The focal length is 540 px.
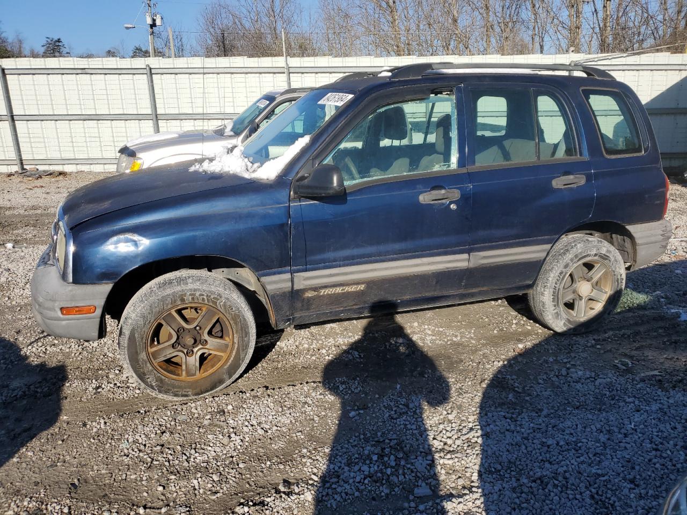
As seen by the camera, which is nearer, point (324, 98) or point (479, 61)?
point (324, 98)

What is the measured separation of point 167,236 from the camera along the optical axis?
128 inches

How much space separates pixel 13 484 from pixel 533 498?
103 inches

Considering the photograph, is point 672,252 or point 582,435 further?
point 672,252

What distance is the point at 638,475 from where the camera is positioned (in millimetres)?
2771

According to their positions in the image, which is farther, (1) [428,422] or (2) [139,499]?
(1) [428,422]

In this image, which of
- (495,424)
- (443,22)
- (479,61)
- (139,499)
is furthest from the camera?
(443,22)

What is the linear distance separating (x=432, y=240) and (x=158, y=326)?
75.0 inches

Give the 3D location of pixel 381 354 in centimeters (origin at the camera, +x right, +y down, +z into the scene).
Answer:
(29, 74, 408)

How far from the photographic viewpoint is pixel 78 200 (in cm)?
371

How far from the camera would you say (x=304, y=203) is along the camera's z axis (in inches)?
136

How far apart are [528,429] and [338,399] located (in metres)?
1.18

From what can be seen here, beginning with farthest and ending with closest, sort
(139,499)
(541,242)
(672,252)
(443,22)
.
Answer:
(443,22), (672,252), (541,242), (139,499)

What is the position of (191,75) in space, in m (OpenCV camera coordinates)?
(-3.73, -4.49, 13.30)

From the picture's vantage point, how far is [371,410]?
3377 mm

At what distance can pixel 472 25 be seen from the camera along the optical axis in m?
20.0

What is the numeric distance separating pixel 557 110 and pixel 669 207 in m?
6.55

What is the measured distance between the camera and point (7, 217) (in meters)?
8.70

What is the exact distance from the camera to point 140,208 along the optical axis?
3.30 m

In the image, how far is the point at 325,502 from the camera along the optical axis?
2625 mm

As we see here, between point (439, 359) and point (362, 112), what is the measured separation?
1.87m

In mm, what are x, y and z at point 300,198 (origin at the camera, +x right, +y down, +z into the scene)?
(-272, -378, 3443)

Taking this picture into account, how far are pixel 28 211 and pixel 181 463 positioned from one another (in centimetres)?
795
